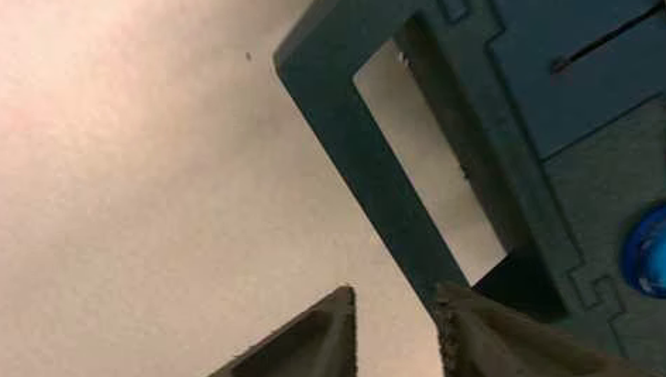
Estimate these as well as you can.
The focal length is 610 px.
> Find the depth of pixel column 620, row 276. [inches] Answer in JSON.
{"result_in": 7.2}
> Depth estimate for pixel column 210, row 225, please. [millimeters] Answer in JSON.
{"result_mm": 255}
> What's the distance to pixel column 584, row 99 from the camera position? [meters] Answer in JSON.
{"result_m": 0.159}
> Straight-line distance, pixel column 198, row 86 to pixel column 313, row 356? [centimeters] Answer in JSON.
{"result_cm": 15.8}
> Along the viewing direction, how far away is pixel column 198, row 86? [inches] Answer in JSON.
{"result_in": 9.2}
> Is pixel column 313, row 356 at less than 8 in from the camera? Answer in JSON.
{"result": true}
